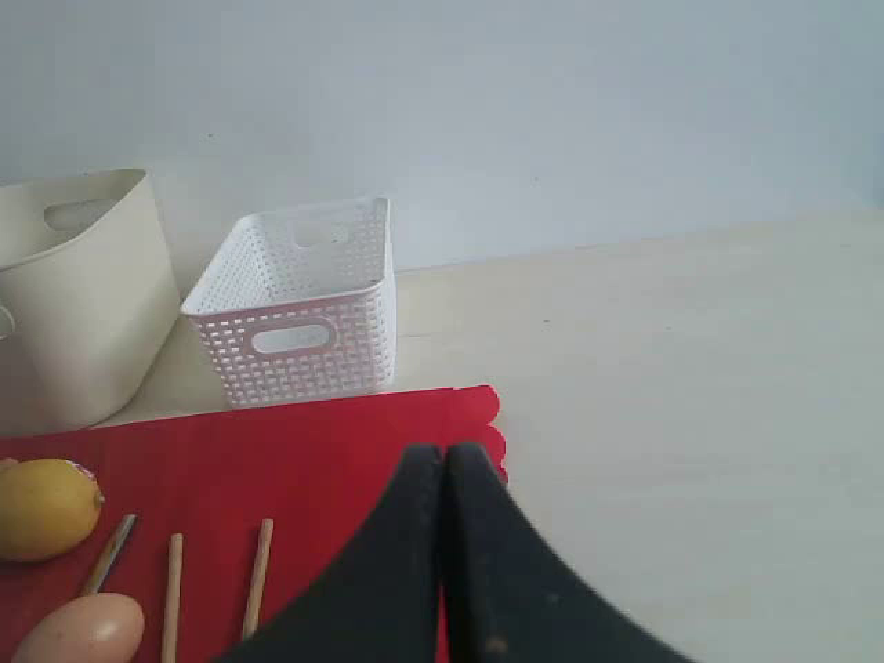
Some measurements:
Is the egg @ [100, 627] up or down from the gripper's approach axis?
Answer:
In the gripper frame, pointing straight at the egg @ [100, 627] requires the gripper to move down.
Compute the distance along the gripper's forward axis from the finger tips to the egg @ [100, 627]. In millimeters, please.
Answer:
Along where the gripper points, the separation between its tips and the egg @ [100, 627] is 141 mm.
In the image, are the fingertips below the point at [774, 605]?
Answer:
No.
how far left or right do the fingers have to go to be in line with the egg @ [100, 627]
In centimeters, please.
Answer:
Compared with the fingertips, the egg @ [100, 627] sits off to the side by 15.3 cm to the left.
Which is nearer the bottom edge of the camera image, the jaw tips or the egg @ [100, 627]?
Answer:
The egg @ [100, 627] is closer to the bottom edge than the jaw tips.
